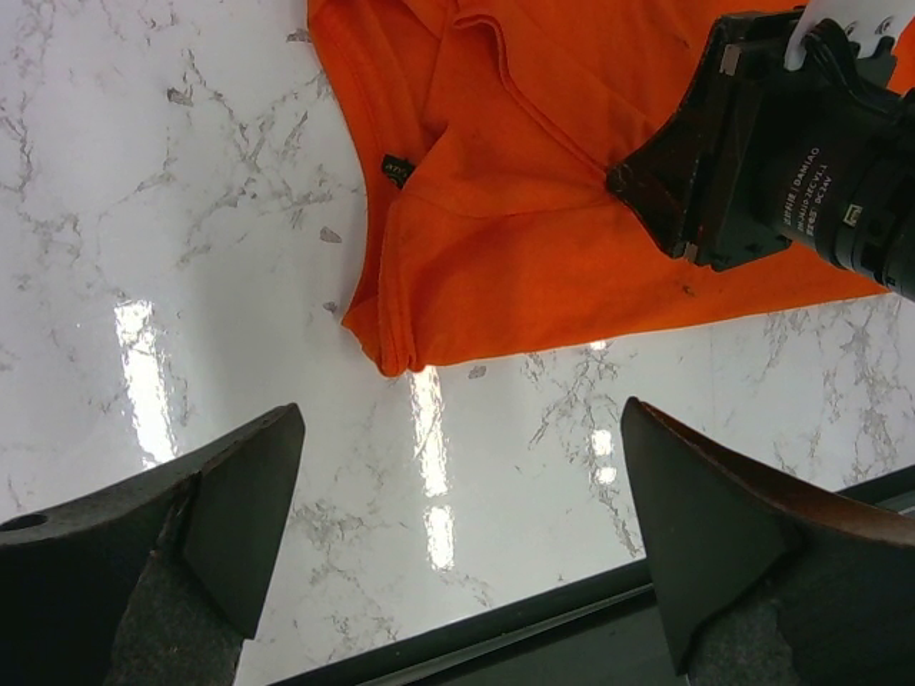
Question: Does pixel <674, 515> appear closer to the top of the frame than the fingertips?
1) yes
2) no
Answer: 2

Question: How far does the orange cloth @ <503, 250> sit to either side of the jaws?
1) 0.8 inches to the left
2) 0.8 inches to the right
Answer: 2

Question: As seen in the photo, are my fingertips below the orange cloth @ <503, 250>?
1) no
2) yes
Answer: 2

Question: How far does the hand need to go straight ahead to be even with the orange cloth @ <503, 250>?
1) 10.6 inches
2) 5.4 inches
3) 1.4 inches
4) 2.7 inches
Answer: 2

